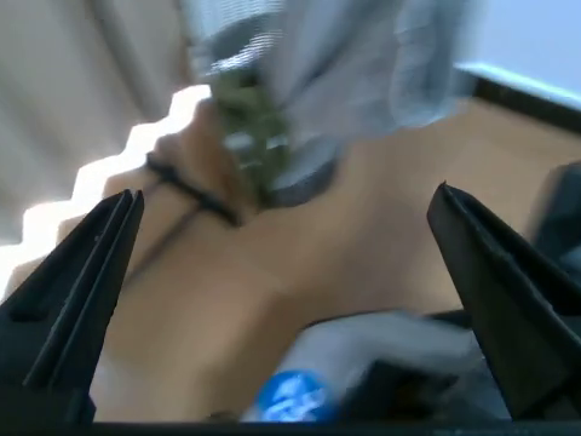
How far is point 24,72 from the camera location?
0.84 meters

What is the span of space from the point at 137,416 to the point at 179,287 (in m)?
0.30

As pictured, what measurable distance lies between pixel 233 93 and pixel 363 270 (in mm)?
536

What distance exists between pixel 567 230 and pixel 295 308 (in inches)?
23.06

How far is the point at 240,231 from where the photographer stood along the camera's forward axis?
104.6cm

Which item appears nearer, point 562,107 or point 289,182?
point 289,182

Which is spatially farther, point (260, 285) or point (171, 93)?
point (171, 93)

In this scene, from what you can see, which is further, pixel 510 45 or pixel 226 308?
pixel 510 45

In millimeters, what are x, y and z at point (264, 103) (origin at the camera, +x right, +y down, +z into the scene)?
(-41, -176, 610)

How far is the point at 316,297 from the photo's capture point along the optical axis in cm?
93.4

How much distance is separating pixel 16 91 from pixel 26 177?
0.750 ft

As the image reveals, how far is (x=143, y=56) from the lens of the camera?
1.07 m

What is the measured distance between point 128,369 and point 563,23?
1295mm

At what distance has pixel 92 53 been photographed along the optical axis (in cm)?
93.8

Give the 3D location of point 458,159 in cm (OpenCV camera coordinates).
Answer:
(44.0, -15.6, 109.8)

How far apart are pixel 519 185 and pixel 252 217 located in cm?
67.5

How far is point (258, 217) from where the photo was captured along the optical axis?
3.489 ft

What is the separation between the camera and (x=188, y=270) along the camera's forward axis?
1.00m

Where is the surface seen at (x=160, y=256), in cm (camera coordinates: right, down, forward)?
(-34.2, 9.9, 102.2)

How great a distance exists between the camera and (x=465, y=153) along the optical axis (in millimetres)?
1106

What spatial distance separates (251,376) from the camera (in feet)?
2.82
